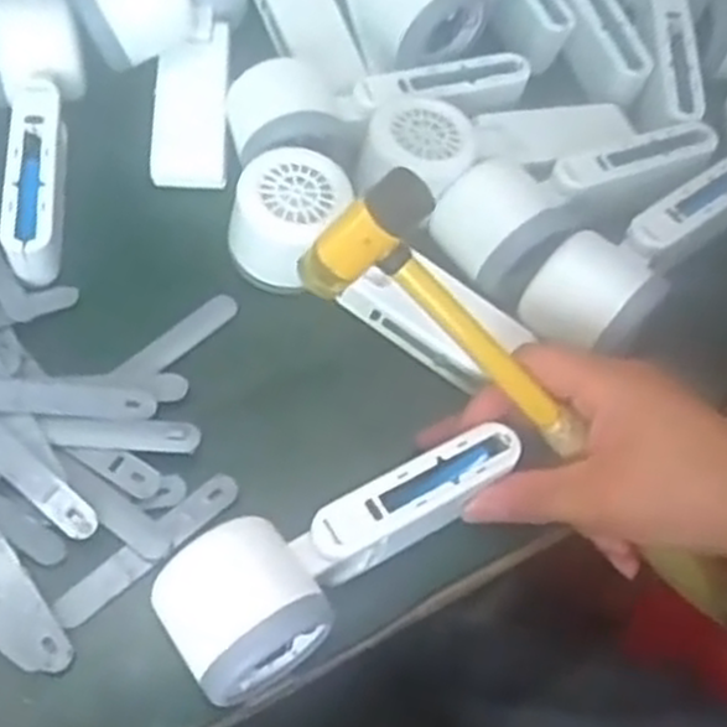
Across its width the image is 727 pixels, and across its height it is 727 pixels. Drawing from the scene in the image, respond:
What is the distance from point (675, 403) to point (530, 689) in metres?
0.288

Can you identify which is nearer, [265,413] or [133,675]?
[133,675]

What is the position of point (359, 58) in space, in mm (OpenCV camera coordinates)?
(-2, -169, 538)

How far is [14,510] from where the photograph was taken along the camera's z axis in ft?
1.370

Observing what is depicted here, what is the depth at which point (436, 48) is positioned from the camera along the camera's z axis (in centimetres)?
53.1

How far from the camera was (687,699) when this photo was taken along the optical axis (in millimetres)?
626

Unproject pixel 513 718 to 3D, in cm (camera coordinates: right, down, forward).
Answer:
(9.5, 22.5, 62.3)

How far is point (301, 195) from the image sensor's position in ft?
1.522

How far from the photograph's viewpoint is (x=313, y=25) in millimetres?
549

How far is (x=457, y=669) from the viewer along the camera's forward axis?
64.5 cm

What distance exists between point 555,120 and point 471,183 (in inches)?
3.11

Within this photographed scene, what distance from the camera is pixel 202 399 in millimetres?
461

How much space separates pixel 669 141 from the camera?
52.7 cm

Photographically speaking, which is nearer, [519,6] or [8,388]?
[8,388]

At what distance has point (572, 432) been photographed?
0.420m

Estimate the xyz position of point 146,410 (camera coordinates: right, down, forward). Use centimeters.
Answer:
(-10.0, 2.2, 44.4)

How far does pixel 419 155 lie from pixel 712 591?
0.804ft

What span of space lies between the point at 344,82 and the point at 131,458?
0.769 ft

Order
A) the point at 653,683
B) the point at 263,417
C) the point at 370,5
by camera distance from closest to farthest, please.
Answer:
the point at 263,417 → the point at 370,5 → the point at 653,683

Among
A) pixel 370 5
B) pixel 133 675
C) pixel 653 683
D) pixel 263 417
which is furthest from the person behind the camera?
pixel 653 683

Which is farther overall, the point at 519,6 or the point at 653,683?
the point at 653,683

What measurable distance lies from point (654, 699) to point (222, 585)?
361mm

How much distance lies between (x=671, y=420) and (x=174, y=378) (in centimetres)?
22.3
